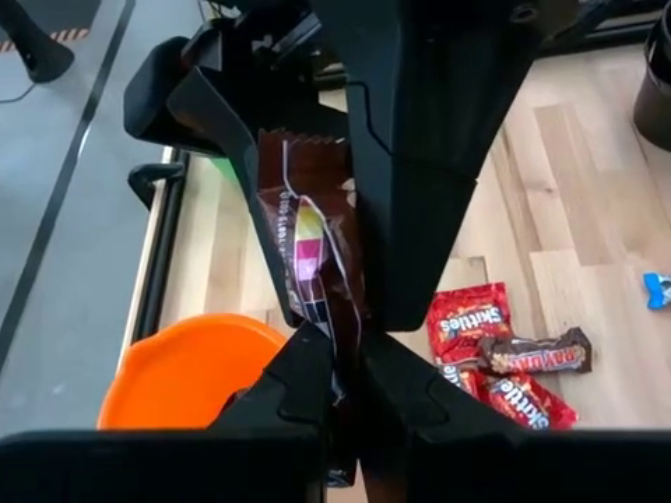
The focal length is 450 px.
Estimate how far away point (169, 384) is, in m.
0.38
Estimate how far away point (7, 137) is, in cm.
219.4
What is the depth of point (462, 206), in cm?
9.9
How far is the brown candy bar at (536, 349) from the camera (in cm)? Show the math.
Physical span ≈ 9.1 cm
Opposite edges: (481, 351), (590, 349)
Span in the image = sqrt((590 - 481)^2 + (351 - 349)^2) = 109 px
Depth = focal length * physical span / span in the image = 450 * 9.1 / 109 = 37.6 cm
